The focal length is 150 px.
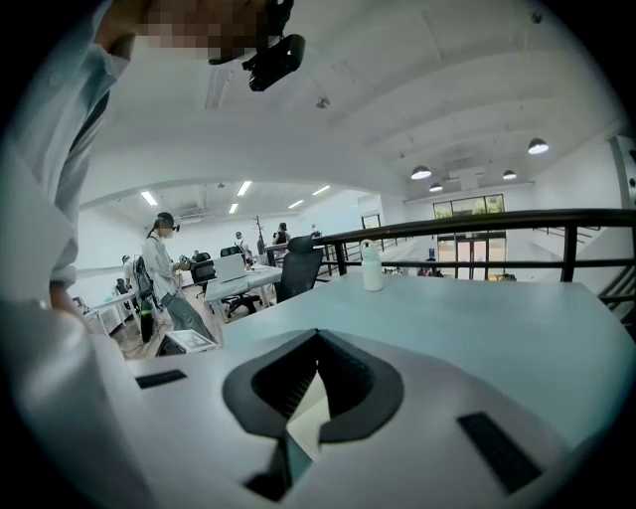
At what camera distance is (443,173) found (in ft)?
13.762

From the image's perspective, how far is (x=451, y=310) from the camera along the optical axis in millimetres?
343

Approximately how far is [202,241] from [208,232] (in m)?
0.401

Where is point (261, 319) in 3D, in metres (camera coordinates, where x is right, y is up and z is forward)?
(-0.228, -0.249, 0.532)

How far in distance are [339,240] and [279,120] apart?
111.23 inches

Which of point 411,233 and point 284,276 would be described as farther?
point 284,276

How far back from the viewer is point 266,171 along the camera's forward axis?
230.4 centimetres

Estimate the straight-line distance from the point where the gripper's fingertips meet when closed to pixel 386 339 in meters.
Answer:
0.311

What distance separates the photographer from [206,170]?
5.419 feet

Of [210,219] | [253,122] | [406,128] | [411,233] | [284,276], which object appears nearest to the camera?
[411,233]

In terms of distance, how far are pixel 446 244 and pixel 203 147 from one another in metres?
8.328

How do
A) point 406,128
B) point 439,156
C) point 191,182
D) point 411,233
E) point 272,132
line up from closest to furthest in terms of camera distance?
point 411,233, point 191,182, point 272,132, point 406,128, point 439,156

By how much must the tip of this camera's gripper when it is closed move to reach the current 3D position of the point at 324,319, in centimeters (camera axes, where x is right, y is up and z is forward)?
(1.9, -16.0, 36.7)

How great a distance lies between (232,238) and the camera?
526.1 cm

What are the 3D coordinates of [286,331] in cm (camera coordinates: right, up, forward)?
(-10.7, -24.0, 43.5)

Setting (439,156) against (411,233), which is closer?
(411,233)

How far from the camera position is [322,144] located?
2921 millimetres

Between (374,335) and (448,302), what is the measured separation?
11.07 inches

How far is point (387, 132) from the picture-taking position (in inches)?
118.34

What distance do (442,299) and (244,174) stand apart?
2723 mm

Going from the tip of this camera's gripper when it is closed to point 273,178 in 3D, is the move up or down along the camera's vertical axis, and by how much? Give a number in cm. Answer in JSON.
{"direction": "up", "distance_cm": 140.4}

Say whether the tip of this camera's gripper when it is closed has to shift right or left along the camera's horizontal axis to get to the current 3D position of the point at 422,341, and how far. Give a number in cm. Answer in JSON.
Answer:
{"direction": "right", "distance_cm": 24.1}

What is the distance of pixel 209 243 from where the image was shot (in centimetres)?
482.6

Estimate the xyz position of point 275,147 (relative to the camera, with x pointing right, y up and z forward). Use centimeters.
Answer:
(-81.9, 196.0, 232.1)

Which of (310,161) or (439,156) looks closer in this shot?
(310,161)

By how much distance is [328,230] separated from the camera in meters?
5.532

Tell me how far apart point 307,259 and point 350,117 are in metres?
3.467
